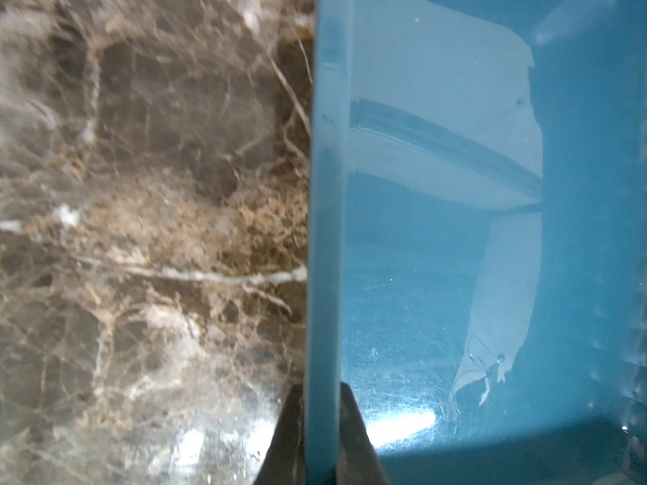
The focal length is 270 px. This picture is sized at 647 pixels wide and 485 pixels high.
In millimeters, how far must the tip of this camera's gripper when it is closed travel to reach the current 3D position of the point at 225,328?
55

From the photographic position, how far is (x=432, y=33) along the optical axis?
0.447ft

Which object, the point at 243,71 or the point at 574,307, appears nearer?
the point at 243,71

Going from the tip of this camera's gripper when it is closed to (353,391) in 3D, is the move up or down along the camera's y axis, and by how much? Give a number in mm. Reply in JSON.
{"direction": "down", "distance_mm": 22}

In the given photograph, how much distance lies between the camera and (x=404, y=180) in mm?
140

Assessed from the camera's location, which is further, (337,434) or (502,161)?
(502,161)

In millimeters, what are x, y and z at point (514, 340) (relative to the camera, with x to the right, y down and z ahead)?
(110, 53, 158)

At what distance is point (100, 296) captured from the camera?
11.2 centimetres

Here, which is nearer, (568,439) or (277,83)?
(277,83)

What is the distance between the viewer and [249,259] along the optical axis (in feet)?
0.415

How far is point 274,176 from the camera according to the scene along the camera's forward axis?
0.127 m

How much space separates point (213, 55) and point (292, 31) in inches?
1.47

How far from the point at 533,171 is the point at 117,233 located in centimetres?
20.9

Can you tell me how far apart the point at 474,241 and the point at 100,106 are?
184mm

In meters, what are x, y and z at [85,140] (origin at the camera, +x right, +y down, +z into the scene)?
(-0.096, -0.039, 0.108)

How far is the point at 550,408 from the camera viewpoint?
0.546 ft

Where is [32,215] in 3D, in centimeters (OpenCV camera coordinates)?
(-11.5, -1.0, 10.5)

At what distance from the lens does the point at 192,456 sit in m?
0.126

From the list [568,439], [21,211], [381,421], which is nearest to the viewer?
[21,211]

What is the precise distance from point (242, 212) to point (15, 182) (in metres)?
0.085

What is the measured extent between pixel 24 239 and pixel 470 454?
0.781ft

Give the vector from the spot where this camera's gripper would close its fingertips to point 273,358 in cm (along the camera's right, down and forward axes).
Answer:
(-2.3, 0.3, 3.7)

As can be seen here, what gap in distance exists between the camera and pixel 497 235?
15.1cm

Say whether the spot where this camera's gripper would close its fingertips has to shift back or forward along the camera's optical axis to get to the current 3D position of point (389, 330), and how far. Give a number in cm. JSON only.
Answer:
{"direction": "forward", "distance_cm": 4.9}

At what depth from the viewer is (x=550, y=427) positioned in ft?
0.548

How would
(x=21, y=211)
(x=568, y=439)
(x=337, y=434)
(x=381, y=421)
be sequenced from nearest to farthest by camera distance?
(x=337, y=434) < (x=21, y=211) < (x=381, y=421) < (x=568, y=439)

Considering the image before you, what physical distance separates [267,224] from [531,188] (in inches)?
5.73
